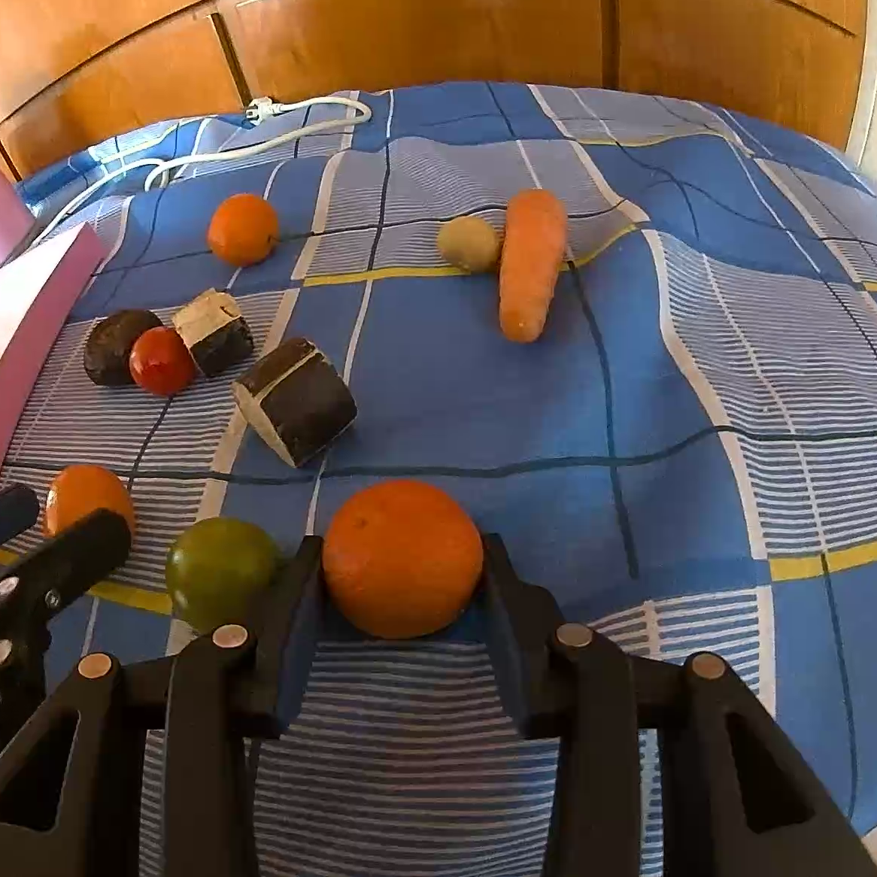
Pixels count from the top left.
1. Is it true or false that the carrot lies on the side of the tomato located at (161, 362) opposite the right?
False.
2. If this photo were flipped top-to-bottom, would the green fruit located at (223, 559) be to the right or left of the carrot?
Left.
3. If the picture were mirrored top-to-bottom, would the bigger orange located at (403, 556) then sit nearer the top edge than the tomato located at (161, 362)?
Yes.
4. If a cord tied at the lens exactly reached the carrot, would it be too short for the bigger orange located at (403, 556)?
No.
